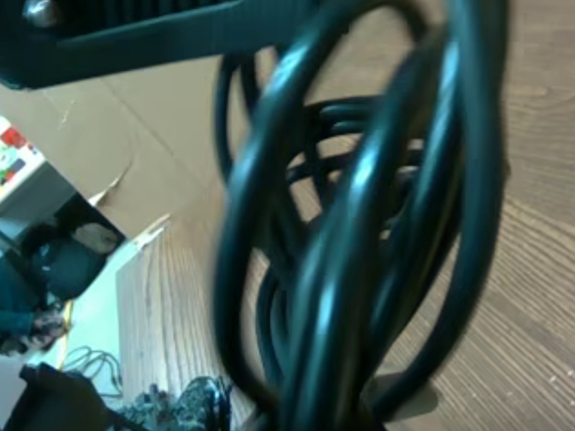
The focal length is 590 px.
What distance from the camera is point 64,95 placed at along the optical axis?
0.860 m

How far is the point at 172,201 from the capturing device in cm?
96.6

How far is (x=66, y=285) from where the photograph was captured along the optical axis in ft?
11.599

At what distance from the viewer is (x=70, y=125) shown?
2.877 ft

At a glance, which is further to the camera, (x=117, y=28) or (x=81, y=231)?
(x=81, y=231)

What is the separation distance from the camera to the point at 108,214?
0.943 m

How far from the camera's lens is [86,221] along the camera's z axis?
3.629 m

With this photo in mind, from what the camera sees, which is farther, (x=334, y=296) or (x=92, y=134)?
(x=92, y=134)

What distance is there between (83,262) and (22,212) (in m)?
0.468

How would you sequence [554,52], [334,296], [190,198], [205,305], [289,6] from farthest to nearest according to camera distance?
[190,198] → [205,305] → [554,52] → [289,6] → [334,296]

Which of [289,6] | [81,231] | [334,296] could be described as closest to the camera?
[334,296]

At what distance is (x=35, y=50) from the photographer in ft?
0.420

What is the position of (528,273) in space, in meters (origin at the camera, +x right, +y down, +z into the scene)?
(0.172, 0.041, 0.426)

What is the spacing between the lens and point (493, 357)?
39.6cm

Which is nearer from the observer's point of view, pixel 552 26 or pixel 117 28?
pixel 117 28

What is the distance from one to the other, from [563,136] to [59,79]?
47.3 centimetres

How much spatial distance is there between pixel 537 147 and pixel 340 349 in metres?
0.494

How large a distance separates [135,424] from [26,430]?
0.137m

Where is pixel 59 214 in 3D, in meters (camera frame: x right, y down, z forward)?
(-1.392, -0.008, 3.607)

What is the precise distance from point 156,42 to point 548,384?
0.329 metres

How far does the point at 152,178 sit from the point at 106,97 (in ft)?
0.471

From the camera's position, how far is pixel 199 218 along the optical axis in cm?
89.7

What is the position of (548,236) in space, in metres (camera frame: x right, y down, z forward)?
(0.192, 0.015, 0.438)
